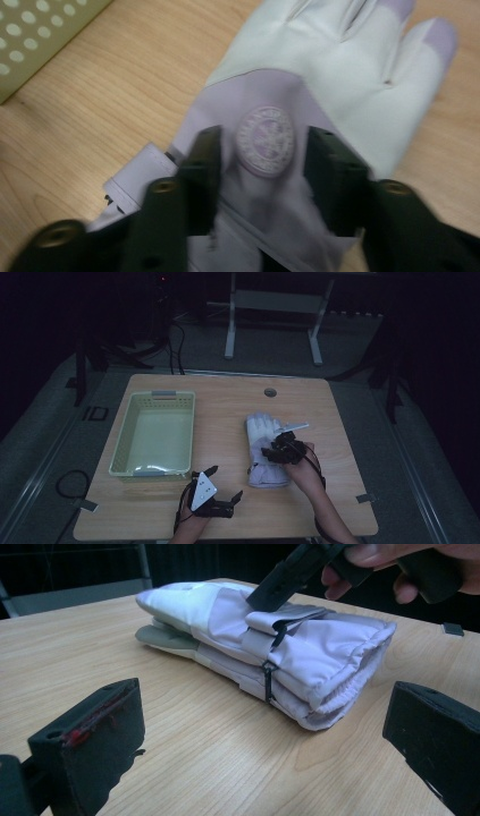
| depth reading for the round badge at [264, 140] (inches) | 3.6 |
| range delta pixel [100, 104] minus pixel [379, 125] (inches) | 4.3 |
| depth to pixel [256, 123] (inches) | 3.7 |
